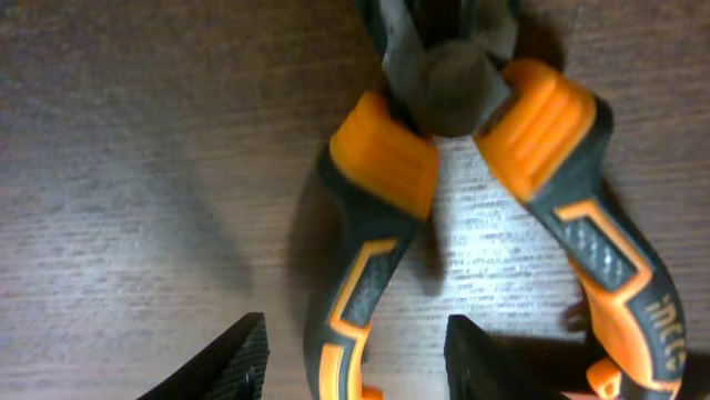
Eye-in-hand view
(1) How much distance lies between point (657, 359) and point (557, 195), point to point? Measure in cm. No need to be exact.
Solution: Close to 6 cm.
(2) Please tell me whether point (557, 195) or point (139, 171) is farther from the camera.
Solution: point (139, 171)
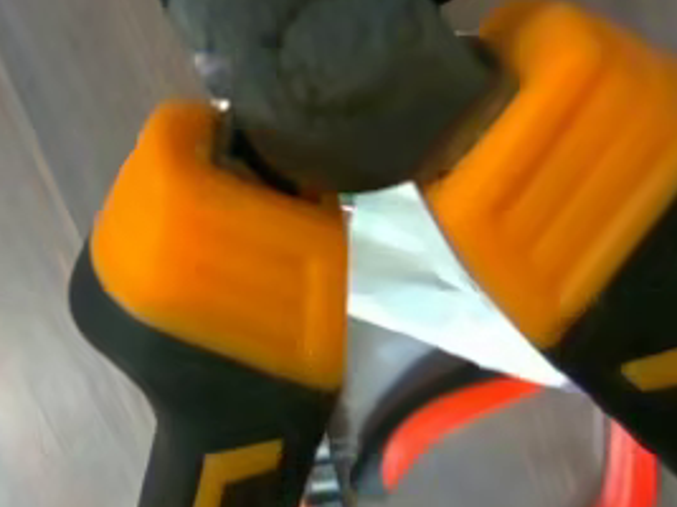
(3) How much distance lies between point (201, 353) and point (163, 138), point to point? Measure in cm. No need to be exact.
Solution: Close to 2 cm.
(4) Please tell me whether point (287, 39) or point (21, 125) is farther from the camera.
Solution: point (21, 125)
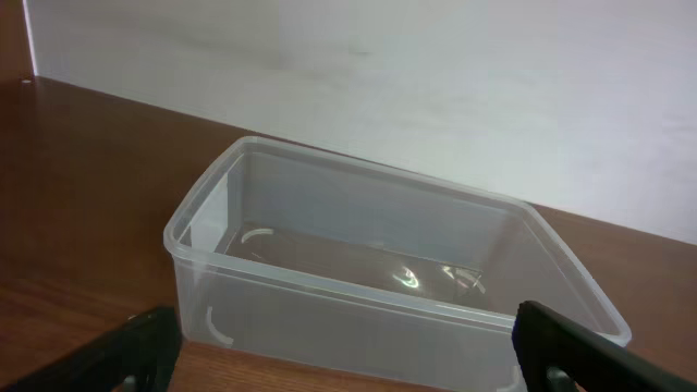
(5) How much distance lies between point (347, 16) and point (603, 37), point to point? Measure in cm. No need to be exact.
Solution: Close to 38 cm.
(6) Please tell me whether point (200, 185) or point (490, 327) is farther from the camera.
Solution: point (200, 185)
